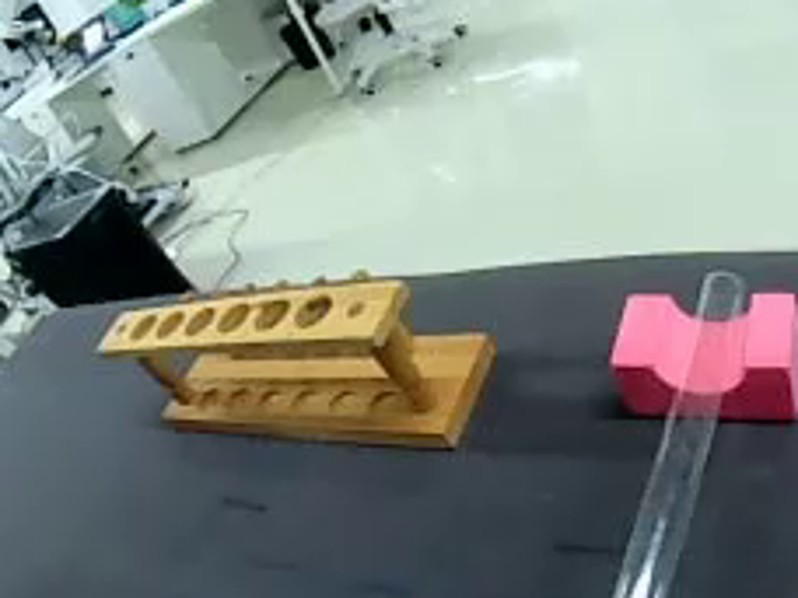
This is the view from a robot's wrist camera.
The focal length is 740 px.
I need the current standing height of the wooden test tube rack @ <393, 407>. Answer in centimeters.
8.3 cm
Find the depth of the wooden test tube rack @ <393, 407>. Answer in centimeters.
39.3 cm
